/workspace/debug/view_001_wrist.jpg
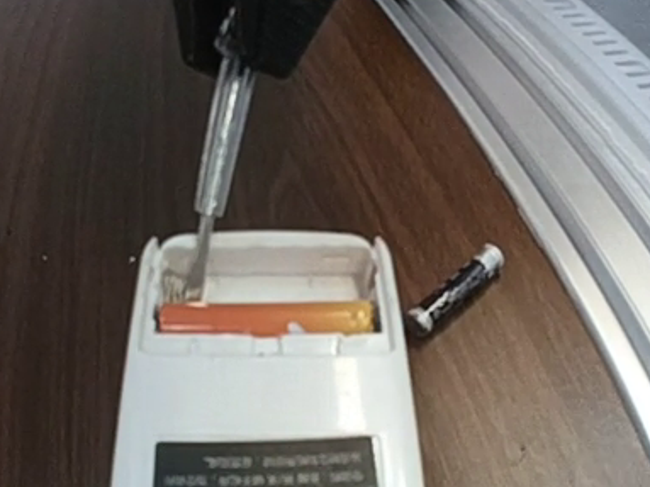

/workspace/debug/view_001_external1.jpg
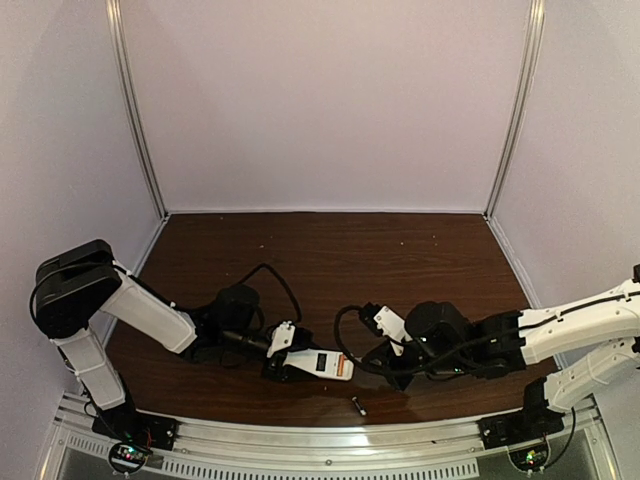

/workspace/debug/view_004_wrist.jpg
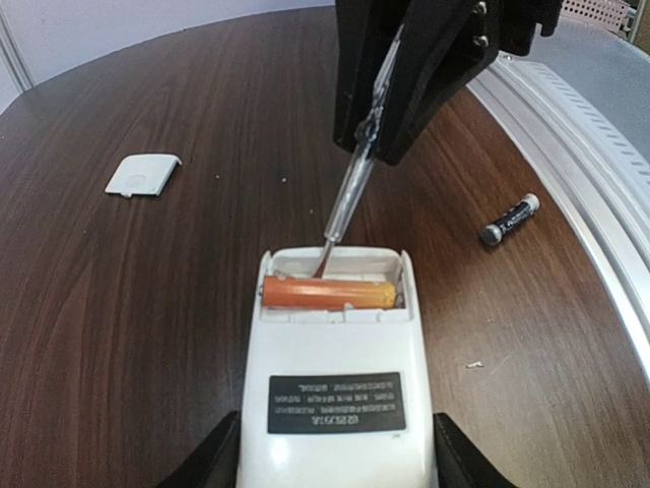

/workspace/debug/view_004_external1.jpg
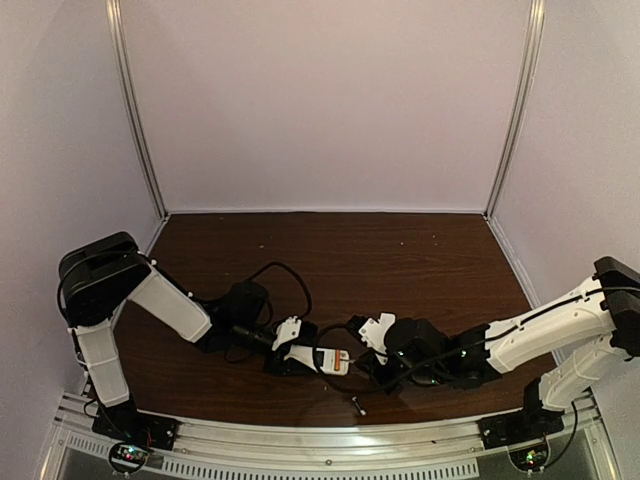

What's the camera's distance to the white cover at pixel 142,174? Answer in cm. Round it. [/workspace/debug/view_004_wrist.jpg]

20 centimetres

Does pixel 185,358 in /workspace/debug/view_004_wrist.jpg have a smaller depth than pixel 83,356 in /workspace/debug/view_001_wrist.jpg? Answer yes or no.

Yes

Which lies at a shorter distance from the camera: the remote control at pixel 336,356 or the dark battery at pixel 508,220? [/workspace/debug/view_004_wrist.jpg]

The remote control

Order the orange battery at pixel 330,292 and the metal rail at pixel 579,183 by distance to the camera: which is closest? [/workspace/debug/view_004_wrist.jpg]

The orange battery

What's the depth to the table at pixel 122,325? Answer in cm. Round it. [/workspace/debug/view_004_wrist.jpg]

14 centimetres

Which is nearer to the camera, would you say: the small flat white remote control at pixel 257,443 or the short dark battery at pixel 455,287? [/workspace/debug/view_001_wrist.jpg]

The small flat white remote control

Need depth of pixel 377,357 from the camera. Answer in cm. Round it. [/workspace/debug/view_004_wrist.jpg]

9 centimetres

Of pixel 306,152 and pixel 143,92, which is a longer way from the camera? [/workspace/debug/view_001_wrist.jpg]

Pixel 143,92

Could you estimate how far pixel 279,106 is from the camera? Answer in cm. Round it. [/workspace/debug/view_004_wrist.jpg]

24 centimetres

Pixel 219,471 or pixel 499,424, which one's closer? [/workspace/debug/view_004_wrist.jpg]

Pixel 219,471

